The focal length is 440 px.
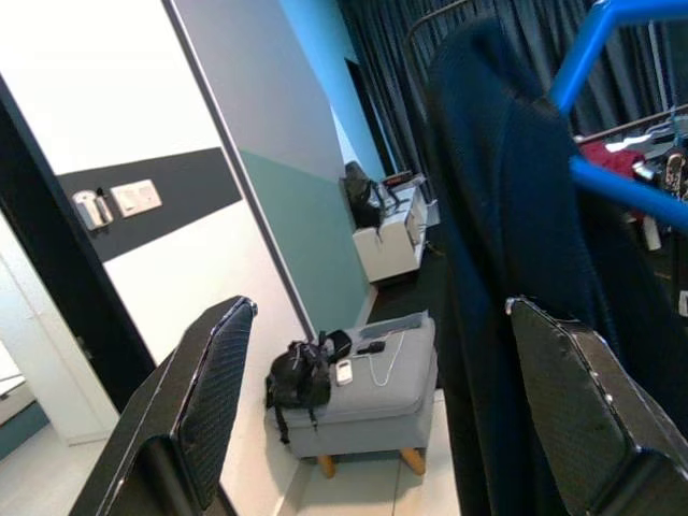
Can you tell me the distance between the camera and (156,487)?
0.217 feet

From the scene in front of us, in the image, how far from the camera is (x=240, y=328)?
3.91 inches

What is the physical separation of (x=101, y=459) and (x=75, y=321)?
105.6cm

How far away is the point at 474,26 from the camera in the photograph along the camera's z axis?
0.343ft

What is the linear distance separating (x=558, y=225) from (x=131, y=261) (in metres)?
1.050

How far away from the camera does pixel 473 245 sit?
0.357ft

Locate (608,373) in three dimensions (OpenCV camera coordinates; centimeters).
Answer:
(4.5, 2.0, 7.4)

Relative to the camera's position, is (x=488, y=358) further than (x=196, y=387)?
Yes

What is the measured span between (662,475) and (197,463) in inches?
2.80

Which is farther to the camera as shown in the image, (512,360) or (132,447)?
(512,360)

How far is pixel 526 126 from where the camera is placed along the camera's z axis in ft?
0.337

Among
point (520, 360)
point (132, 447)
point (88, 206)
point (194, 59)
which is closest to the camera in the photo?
point (132, 447)

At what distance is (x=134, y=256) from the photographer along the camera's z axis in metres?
1.011

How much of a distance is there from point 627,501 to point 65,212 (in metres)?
1.050

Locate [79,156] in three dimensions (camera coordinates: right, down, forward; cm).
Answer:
(-58.7, -22.0, 95.8)

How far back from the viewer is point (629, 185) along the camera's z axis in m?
0.115

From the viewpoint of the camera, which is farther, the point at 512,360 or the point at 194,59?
the point at 194,59

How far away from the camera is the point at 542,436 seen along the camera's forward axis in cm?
8.7

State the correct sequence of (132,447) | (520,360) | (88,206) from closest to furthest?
(132,447), (520,360), (88,206)

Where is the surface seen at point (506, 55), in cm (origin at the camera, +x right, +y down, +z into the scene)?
(4.0, -4.9, 10.6)

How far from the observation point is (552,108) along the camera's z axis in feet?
0.342

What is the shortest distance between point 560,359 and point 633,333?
1.82 inches

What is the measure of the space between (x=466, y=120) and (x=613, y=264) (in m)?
0.057
